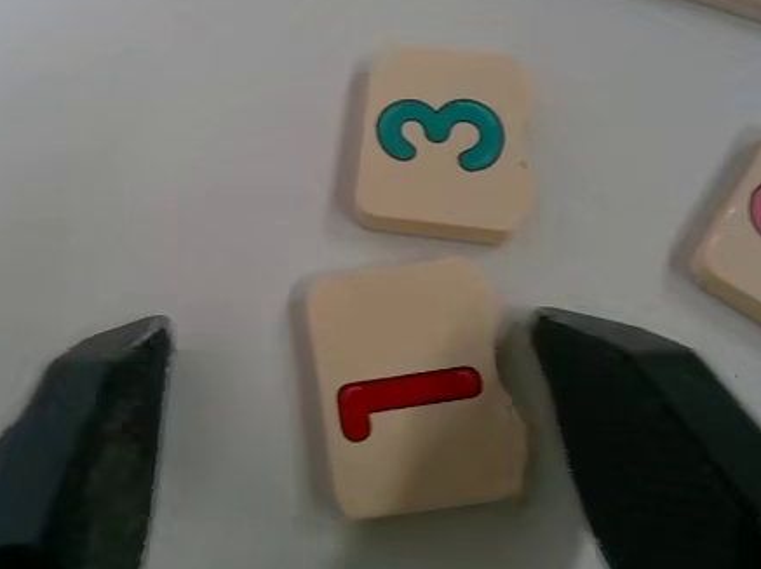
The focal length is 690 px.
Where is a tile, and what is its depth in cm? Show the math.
Position in the image: (422, 423)
Edge pixels: (399, 266), (436, 507)
Span in the image = √((436 − 399)² + (507 − 266)²) = 244 px
Actual span ≈ 3.5 cm
Distance = focal length × actual span ÷ span in the image = 690 × 3.5 ÷ 244 = 9.9 cm
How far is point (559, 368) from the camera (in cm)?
9.4
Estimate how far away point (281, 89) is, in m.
0.122
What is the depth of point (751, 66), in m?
0.120
